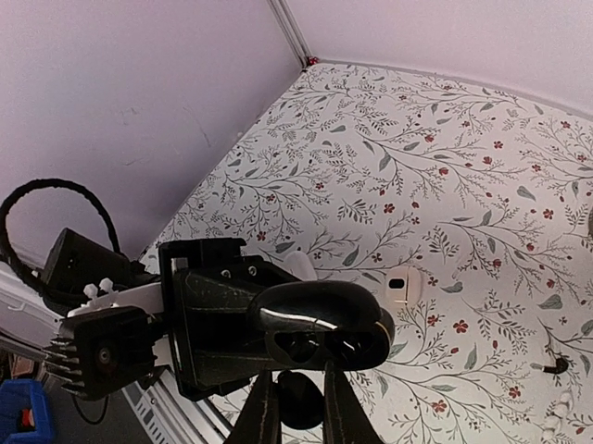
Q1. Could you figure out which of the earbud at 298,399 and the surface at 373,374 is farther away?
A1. surface at 373,374

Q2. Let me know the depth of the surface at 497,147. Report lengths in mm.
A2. 420

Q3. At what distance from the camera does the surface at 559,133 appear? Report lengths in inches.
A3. 15.0

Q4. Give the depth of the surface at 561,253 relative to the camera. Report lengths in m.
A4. 0.303

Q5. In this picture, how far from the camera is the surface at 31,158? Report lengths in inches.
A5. 17.0

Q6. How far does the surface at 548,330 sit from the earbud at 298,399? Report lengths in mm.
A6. 355

